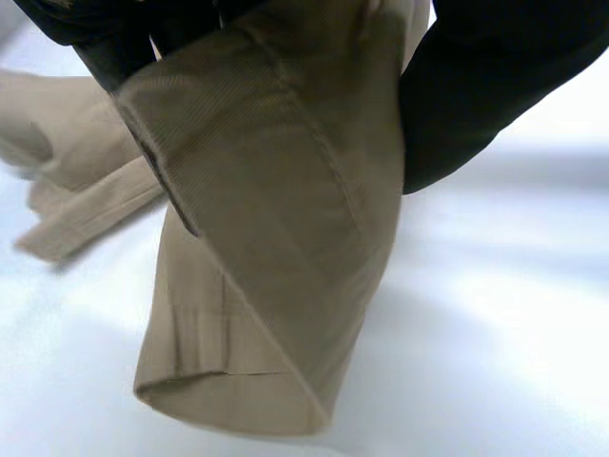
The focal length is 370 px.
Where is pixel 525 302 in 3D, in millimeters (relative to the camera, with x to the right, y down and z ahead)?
(137, 44, 230)

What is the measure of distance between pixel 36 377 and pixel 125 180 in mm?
170

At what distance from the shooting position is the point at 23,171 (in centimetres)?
39.7

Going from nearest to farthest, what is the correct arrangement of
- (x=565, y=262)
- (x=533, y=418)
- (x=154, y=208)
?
1. (x=533, y=418)
2. (x=565, y=262)
3. (x=154, y=208)

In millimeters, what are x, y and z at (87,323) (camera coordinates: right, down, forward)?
(-167, 70, 284)

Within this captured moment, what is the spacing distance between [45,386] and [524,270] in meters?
0.342

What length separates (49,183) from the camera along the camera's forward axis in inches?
14.36

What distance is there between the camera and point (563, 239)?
244mm

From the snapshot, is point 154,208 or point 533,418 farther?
point 154,208

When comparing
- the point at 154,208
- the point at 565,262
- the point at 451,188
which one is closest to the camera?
the point at 565,262

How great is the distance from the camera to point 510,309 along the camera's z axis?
230 mm

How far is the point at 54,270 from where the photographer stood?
1.051 feet

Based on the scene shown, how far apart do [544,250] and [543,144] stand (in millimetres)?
90

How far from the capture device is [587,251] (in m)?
0.237

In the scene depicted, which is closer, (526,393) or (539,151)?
(526,393)

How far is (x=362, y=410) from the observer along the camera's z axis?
21.8cm

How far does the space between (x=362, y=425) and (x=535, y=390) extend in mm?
99

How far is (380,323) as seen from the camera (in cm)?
24.1

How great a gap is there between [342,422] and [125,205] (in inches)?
10.02

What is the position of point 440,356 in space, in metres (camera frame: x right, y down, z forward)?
(0.081, 0.075, 0.224)

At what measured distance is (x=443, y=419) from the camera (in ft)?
0.683

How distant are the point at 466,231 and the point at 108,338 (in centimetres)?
27.3

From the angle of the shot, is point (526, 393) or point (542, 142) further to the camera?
point (542, 142)
